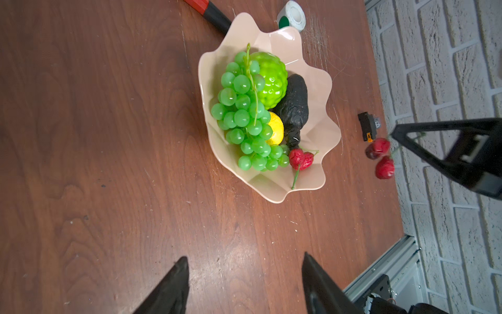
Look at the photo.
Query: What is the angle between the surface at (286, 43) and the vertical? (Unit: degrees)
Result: 62
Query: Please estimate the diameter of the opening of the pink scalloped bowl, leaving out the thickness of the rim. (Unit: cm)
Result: 24.1
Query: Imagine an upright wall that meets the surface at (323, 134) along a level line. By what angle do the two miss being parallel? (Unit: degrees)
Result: 46
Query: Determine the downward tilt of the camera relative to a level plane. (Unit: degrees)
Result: 58
